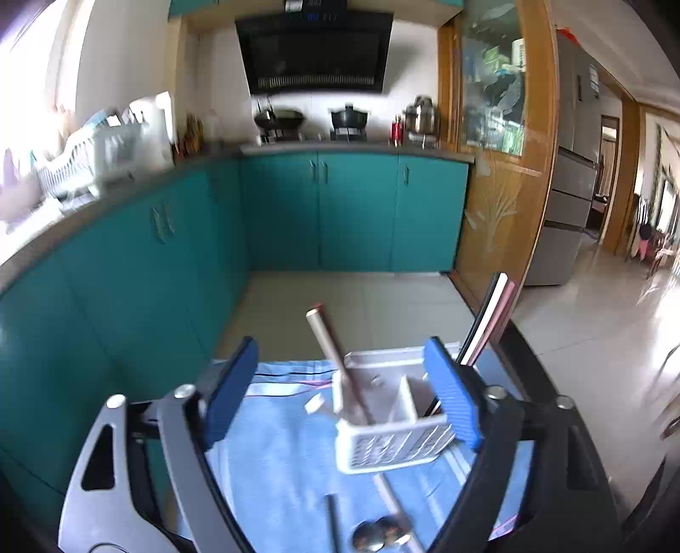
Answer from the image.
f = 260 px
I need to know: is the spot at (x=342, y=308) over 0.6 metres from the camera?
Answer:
Yes.
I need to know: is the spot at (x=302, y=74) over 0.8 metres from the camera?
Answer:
Yes.
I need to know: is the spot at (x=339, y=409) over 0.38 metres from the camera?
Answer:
No.
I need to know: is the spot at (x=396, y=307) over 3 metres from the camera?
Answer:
No.
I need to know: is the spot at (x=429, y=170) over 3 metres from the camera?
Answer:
No.
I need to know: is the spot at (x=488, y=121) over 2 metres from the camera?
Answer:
No.
